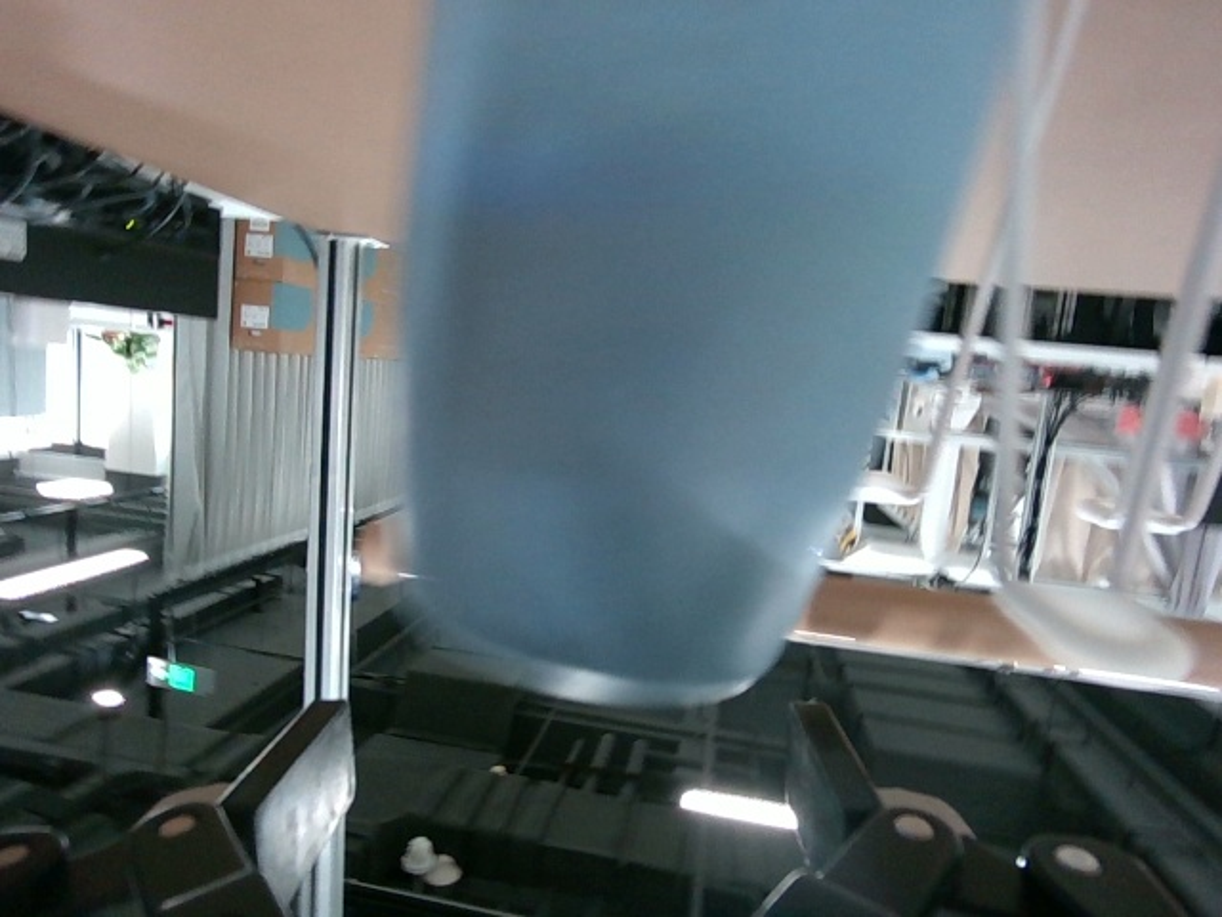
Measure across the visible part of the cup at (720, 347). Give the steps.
True span ≈ 10.7 cm
Endpoints: (406, 339), (901, 353)
Span in pixels = √((901 − 406)² + (353 − 339)²) = 495 px
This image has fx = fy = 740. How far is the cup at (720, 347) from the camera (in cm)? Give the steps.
Distance from the camera = focal length × true span ÷ span in pixels = 740 × 10.7 ÷ 495 = 16.0 cm
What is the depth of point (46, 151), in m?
0.524
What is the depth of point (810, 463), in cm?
15.9
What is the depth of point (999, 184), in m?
0.414
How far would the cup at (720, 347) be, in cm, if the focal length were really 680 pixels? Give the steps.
Distance from the camera = focal length × true span ÷ span in pixels = 680 × 10.7 ÷ 495 = 14.7 cm
